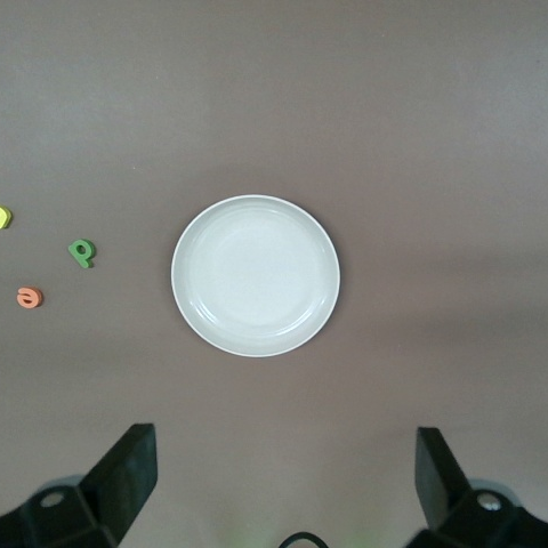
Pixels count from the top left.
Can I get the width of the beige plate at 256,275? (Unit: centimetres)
20.0 centimetres
